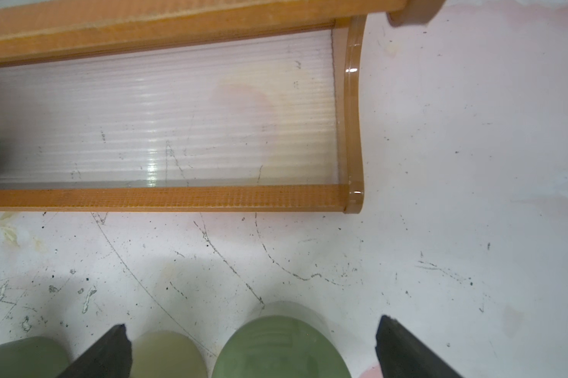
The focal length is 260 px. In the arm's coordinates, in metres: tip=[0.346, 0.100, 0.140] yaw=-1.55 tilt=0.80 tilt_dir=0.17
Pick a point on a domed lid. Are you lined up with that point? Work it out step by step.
Domed lid: at (276, 352)
Where the gripper would land if it went straight down: (275, 307)
Offset right in the picture ≈ 0.005 m
Offset up in the picture ≈ -0.016 m
Picture right, in the arm's axes = (cos(yaw), sin(yaw)) = (cos(-1.55), sin(-1.55)) = (0.021, -1.000)
Picture up, in the arm's axes = (-sin(yaw), cos(yaw)) = (1.000, 0.021)
Move = offset right × picture right + offset up × picture up = 0.005 × (0.021, -1.000) + (-0.016) × (1.000, 0.021) = (-0.016, -0.005) m
Target = tip + move = (0.346, 0.100) + (-0.016, -0.005) = (0.330, 0.095) m
Distance to move = √((-0.016)² + (-0.005)²) = 0.017 m
Lined up (within 0.02 m)? 0.017 < 0.02, so yes
